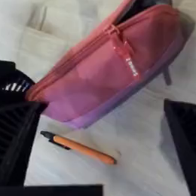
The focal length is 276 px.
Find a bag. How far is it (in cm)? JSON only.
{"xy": [111, 63], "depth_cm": 31.0}
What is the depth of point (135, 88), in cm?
36.4
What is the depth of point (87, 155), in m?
0.400
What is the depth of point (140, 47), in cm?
29.8
